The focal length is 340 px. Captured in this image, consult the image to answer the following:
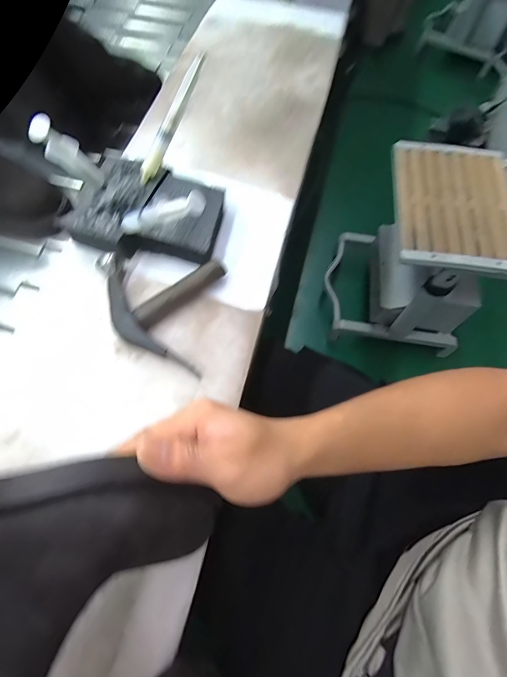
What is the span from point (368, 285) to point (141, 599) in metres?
1.165

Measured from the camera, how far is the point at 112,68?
527 mm

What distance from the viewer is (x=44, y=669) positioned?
15.7 cm

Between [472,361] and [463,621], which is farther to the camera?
[472,361]

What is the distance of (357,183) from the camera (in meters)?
1.045

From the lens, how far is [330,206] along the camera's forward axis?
3.733ft

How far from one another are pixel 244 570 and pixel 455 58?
2.547 metres

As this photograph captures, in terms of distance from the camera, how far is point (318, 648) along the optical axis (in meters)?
0.410

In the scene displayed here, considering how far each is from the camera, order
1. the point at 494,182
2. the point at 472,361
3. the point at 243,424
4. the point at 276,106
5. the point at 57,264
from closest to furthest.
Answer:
the point at 243,424 < the point at 57,264 < the point at 276,106 < the point at 494,182 < the point at 472,361

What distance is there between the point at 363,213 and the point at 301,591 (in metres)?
1.036

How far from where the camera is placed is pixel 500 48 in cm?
168.5

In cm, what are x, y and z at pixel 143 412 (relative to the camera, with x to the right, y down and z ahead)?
(-10.5, 7.0, 32.8)

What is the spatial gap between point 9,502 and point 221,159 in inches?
17.70

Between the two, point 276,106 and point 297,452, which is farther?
point 276,106

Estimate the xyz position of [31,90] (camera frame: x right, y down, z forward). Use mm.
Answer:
(-319, -355, 493)

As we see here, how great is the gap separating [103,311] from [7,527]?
0.794ft

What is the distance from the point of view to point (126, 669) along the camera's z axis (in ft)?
0.843

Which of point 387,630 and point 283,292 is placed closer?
point 387,630

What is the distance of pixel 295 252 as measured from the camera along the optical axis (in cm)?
123.4

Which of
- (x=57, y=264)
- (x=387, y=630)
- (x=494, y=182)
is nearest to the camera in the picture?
(x=387, y=630)

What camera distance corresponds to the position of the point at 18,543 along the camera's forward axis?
17.1 centimetres

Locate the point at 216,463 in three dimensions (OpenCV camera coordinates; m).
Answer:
(-0.025, 0.083, 0.227)

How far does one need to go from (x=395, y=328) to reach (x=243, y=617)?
0.866 meters
